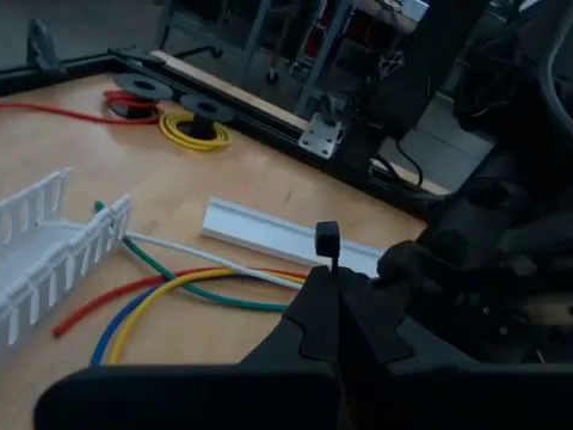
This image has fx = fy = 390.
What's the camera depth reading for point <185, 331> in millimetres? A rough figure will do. approximately 256 mm
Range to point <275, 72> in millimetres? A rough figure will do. approximately 3406 mm
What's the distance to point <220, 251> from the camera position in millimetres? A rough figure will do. approximately 334 mm
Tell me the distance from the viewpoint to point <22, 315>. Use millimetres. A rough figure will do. approximately 195 mm
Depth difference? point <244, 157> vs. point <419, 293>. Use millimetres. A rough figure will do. approximately 334 mm
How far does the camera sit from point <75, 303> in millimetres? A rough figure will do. approximately 242 mm
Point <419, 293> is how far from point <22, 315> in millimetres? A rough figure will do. approximately 191 mm
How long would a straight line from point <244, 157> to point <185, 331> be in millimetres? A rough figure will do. approximately 282 mm
